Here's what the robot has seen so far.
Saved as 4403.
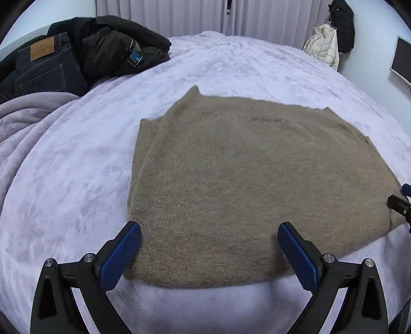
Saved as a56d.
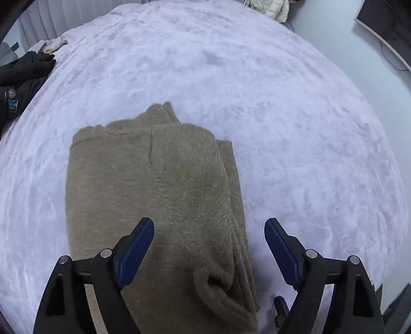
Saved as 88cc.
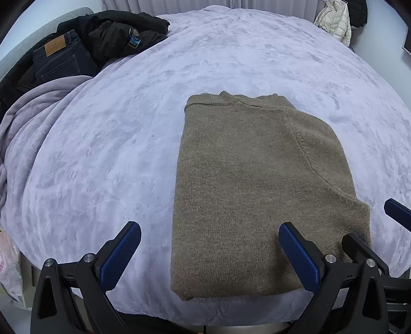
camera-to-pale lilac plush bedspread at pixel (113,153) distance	24.6 centimetres.
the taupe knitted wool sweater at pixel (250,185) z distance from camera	16.0 centimetres.
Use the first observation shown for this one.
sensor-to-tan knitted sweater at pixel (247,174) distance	17.6 centimetres.
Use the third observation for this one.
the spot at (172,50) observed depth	44.2 centimetres.
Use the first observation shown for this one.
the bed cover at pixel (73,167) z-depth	18.7 centimetres.
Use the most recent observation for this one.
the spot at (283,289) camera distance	10.2 centimetres.
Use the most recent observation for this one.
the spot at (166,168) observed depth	21.6 centimetres.
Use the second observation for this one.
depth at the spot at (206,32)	38.3 centimetres.
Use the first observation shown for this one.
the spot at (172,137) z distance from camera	21.0 centimetres.
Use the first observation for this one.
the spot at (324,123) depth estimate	26.8 centimetres.
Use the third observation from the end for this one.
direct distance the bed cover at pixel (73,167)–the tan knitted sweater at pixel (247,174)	24.1 centimetres.
